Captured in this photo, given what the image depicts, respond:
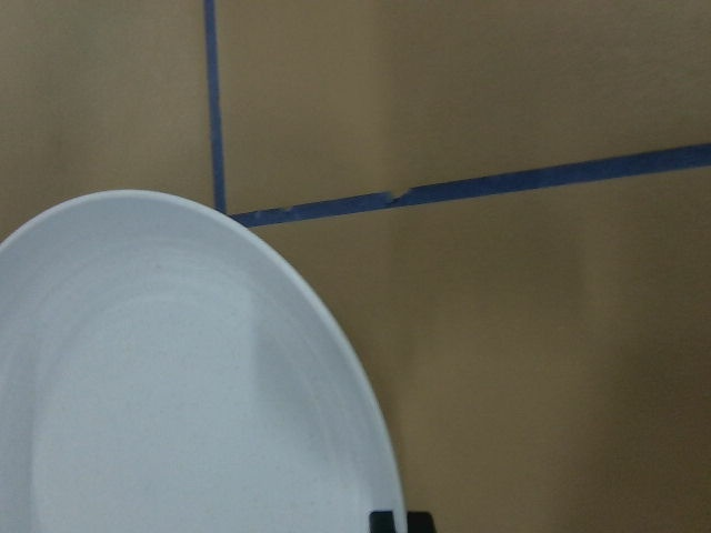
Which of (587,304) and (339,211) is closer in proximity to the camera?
(587,304)

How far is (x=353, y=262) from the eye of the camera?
30.1 cm

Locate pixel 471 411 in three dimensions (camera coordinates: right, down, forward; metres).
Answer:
(0.060, 0.076, 0.268)

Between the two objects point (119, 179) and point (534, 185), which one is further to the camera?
point (119, 179)

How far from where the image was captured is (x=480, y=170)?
269mm

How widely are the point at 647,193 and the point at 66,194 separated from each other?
42.6 centimetres

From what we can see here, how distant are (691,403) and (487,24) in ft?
0.682

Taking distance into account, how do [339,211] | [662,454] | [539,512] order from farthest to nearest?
[339,211], [539,512], [662,454]

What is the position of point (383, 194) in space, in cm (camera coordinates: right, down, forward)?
(1.5, -4.0, 29.4)

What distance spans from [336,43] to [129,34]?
0.191 m

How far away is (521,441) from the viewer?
25.6 cm

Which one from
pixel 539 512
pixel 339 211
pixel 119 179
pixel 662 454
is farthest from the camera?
pixel 119 179

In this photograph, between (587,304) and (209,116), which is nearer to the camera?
(587,304)

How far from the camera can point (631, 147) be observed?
0.777 ft

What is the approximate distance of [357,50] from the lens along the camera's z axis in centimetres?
30.6

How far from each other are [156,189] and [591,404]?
1.046 feet

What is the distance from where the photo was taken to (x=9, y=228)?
18.49 inches

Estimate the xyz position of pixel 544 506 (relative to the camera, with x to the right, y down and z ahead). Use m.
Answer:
(0.092, 0.118, 0.250)

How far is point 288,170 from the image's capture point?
325 mm

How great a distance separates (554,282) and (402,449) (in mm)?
122

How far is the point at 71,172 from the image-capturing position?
42.9 cm

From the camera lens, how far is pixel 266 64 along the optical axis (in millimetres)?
337

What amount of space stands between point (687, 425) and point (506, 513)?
0.312ft
